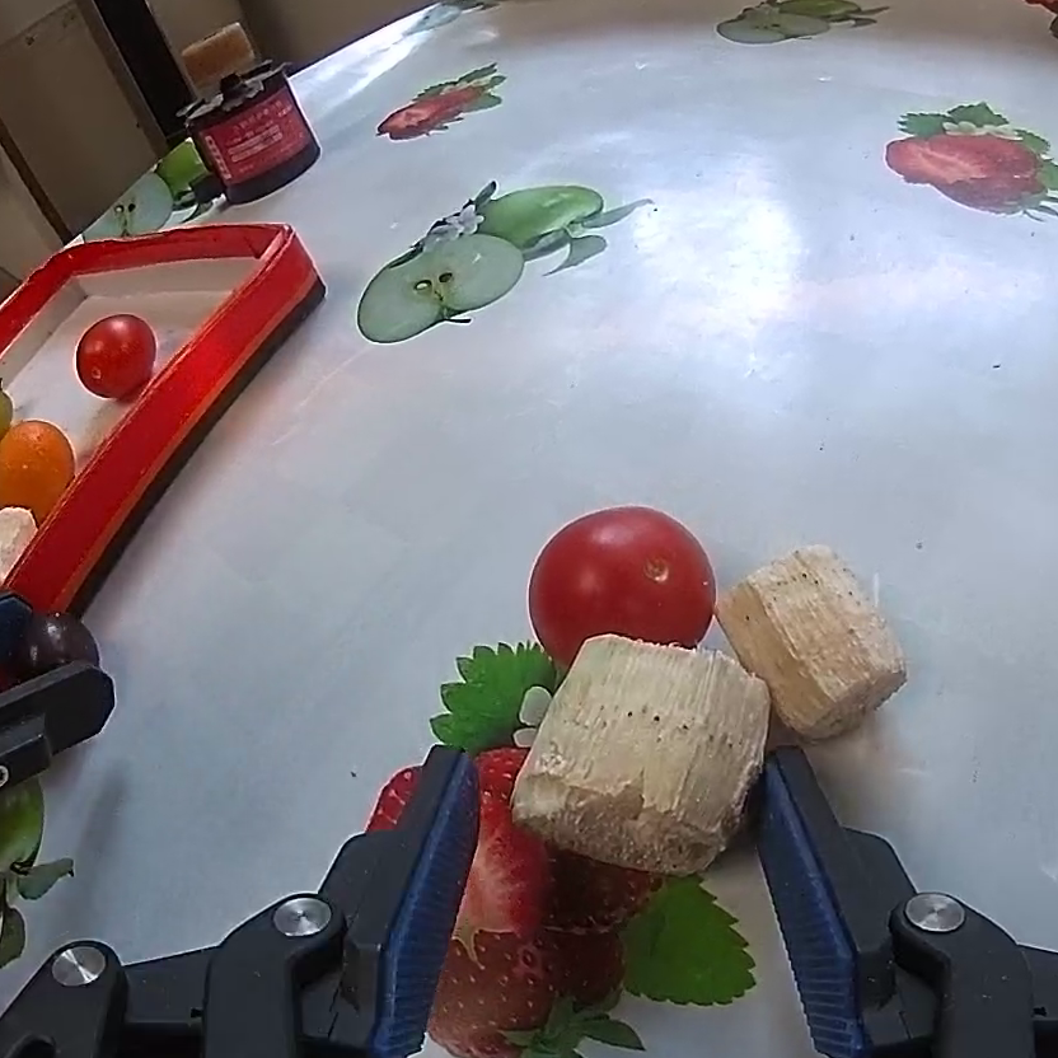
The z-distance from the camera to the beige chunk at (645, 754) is 4 inches.
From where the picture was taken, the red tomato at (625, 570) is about 5 inches away.
